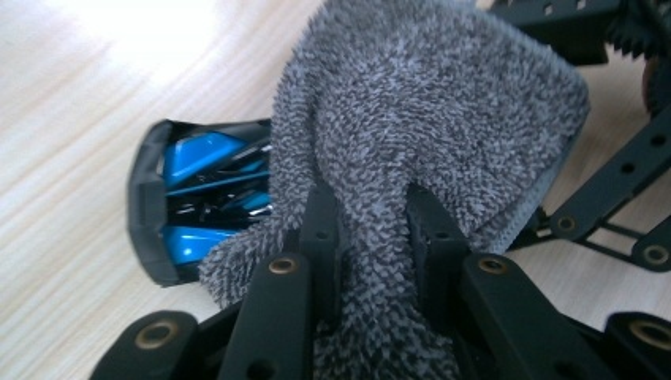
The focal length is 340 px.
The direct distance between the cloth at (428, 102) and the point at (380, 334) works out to 6.4 cm.
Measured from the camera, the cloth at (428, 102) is 9.8 cm away.
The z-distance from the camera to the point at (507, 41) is 10.3 cm.
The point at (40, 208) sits 16.6 cm from the camera.
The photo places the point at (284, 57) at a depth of 19.2 cm.
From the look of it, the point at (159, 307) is 14.8 cm from the camera.
